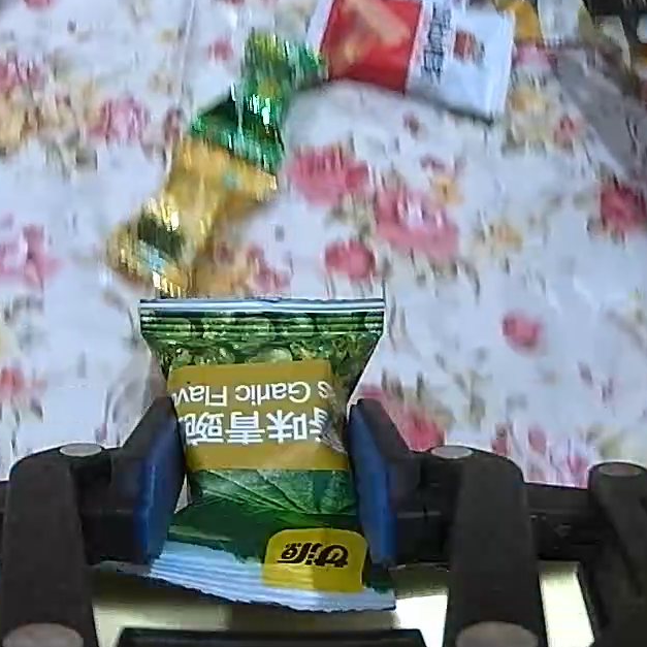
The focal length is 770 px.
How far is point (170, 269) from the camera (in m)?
0.225
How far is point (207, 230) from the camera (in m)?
0.229
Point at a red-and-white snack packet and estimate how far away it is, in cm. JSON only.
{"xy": [433, 46], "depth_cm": 27.9}
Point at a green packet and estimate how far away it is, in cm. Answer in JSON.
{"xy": [262, 377], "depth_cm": 14.5}
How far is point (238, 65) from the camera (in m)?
0.289
